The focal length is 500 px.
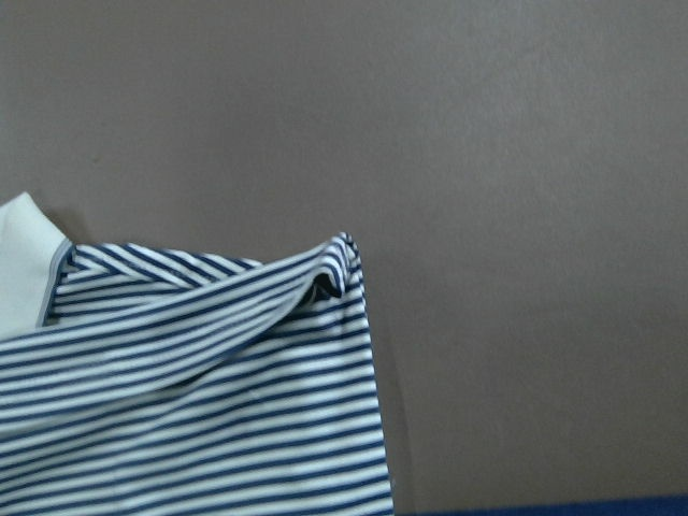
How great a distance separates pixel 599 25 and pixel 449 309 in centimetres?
13.9

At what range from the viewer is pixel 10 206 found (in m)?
0.26

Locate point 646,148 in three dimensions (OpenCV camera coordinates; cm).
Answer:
(12.1, -4.3, 19.9)

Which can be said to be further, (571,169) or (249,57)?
(249,57)

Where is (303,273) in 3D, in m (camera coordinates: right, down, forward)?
(-0.018, 0.007, 0.212)

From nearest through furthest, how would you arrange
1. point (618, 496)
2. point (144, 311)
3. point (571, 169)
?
point (618, 496)
point (571, 169)
point (144, 311)

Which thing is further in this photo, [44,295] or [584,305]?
[44,295]

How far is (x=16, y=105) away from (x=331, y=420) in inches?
9.91

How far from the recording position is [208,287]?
0.22 meters

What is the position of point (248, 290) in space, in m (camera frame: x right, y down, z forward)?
(-0.042, 0.015, 0.217)

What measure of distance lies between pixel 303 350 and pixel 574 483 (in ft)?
0.37

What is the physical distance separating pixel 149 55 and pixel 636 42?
0.775ft

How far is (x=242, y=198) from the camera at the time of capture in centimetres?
23.6

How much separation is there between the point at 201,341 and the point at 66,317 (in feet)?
0.26

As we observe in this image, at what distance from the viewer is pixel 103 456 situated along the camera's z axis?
0.22m

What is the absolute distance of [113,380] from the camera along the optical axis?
0.22 metres

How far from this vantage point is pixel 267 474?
0.20m

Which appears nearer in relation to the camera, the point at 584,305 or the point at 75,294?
the point at 584,305

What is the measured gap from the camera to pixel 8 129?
0.921 ft

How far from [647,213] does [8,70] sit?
343mm

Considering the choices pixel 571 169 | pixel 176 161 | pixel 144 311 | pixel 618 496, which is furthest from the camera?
pixel 176 161

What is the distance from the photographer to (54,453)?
0.22 meters

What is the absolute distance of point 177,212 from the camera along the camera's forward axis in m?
0.24
